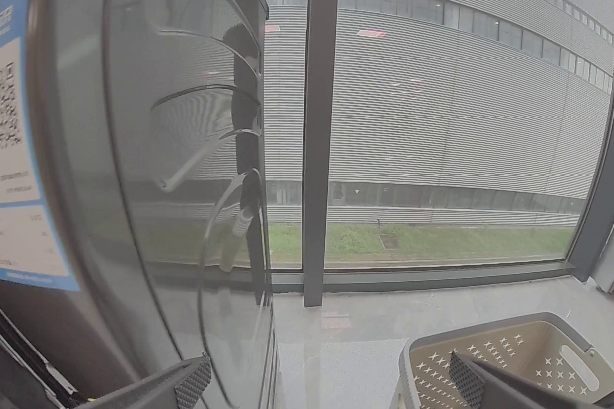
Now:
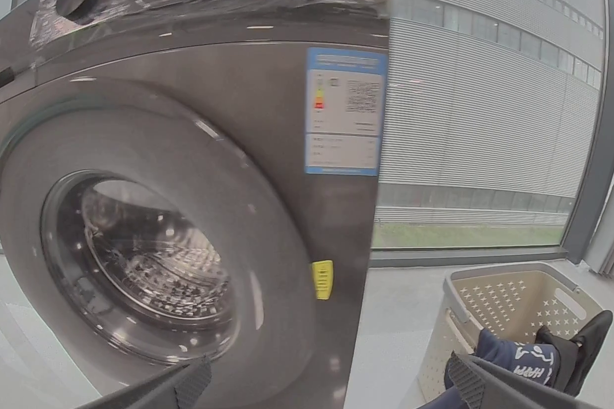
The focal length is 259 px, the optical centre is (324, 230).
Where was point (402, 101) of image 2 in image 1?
[376, 95]
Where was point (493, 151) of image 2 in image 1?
[490, 154]
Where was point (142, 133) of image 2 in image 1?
out of view
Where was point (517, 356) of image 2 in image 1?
out of view
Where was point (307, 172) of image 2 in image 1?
out of view
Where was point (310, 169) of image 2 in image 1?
out of view
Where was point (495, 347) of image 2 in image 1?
out of view
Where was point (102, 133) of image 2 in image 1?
out of view
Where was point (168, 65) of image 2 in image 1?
out of view
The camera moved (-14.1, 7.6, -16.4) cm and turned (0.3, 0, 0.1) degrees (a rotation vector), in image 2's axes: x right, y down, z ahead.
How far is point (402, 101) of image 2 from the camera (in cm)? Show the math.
Match in image 1: (376, 95)
Lens distortion: too large to triangulate
Depth by eye: about 93.5 cm
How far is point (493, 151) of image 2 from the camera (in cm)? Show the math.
Match in image 1: (490, 154)
Lens distortion: too large to triangulate
Depth by eye: about 104.7 cm
